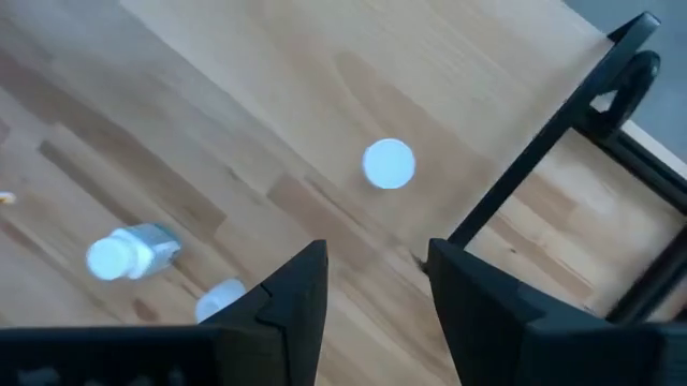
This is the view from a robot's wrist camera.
required jaw opening for the white cap at (x=388, y=157) = 2.7 cm.
depth to the white cap at (x=388, y=157) = 18.1 cm.
